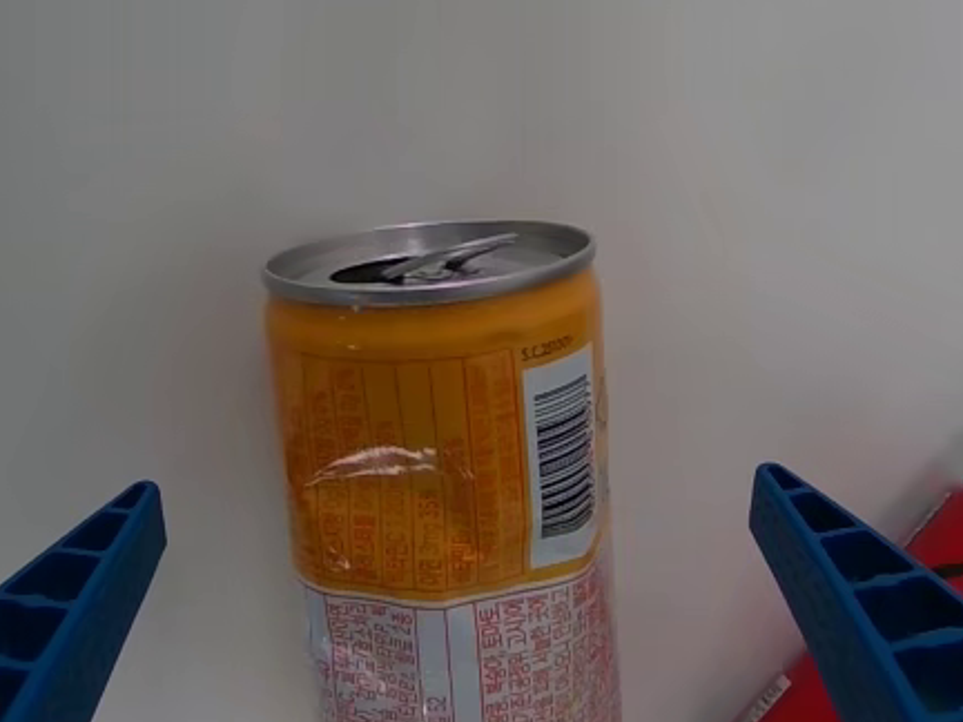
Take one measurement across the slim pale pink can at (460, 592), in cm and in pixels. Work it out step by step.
Actual span ≈ 4.5 cm
Edges: (309, 601), (607, 584)
Apparent span = √((607 - 309)² + (601 - 584)²) = 298 px
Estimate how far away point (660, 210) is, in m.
0.18
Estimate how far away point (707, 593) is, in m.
0.20
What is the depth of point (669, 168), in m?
0.18
